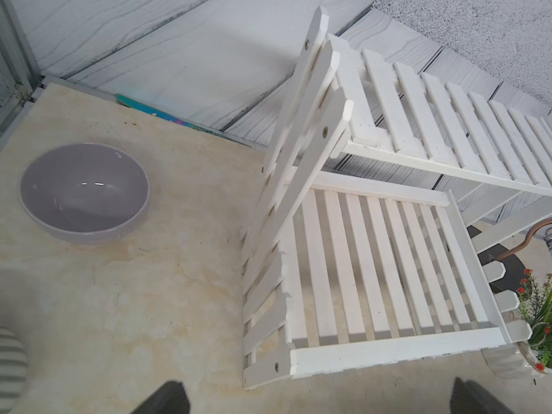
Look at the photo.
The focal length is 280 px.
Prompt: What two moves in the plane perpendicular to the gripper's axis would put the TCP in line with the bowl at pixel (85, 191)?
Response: left: 275 mm, then down: 29 mm

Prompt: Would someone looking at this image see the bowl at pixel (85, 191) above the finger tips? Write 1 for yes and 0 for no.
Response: 1

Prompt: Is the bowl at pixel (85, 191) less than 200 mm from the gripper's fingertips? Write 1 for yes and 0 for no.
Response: 0

